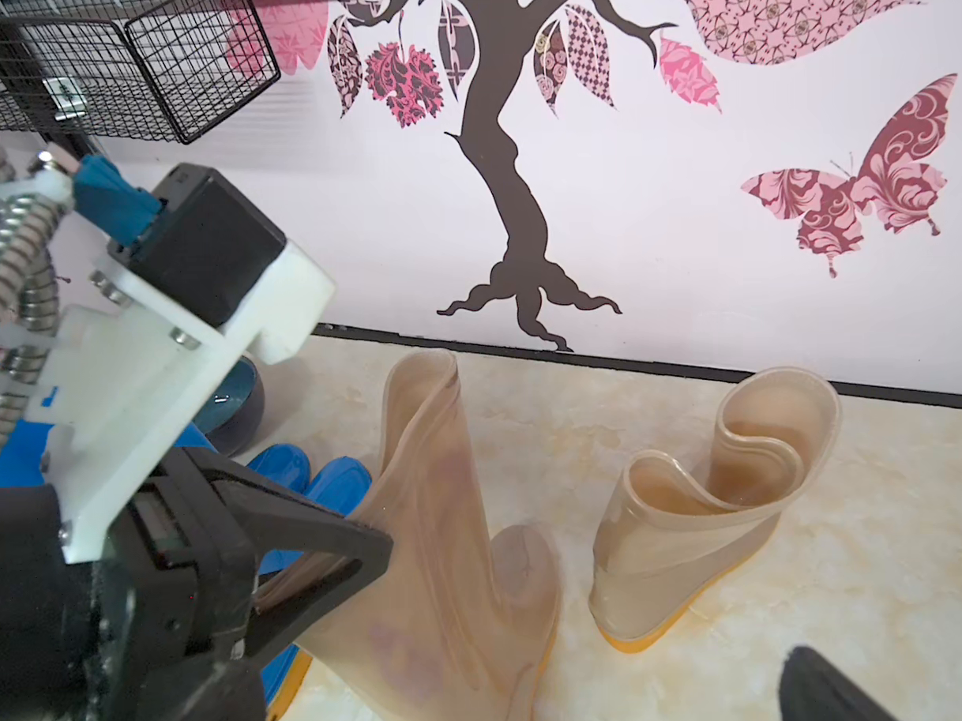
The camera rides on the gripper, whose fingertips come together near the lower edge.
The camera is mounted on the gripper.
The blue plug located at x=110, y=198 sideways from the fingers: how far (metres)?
0.097 to the left

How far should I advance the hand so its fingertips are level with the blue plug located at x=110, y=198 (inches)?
2.6

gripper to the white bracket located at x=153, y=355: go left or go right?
left

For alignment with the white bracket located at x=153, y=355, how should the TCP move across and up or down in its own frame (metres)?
0.096 to the left / 0.033 up

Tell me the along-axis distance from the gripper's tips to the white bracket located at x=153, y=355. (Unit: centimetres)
6.1

